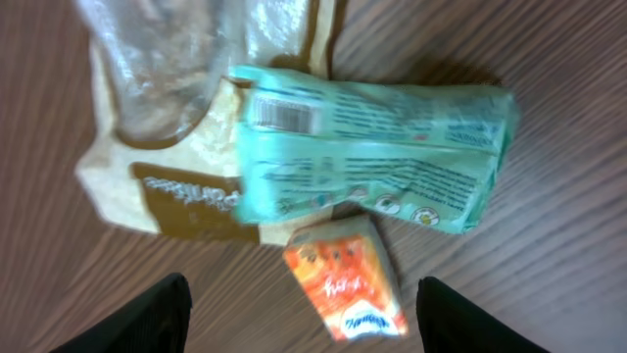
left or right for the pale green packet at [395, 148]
Right
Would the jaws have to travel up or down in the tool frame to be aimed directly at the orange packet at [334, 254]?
Down
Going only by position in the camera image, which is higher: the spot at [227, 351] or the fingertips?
The fingertips
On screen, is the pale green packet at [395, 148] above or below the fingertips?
Above
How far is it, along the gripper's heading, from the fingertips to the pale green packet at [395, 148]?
Roughly 5.6 centimetres
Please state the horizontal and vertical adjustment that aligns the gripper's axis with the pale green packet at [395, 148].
Right by 3.6 centimetres / up by 2.5 centimetres
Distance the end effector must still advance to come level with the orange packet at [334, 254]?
Roughly 6.9 centimetres
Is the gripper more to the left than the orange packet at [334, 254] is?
Yes
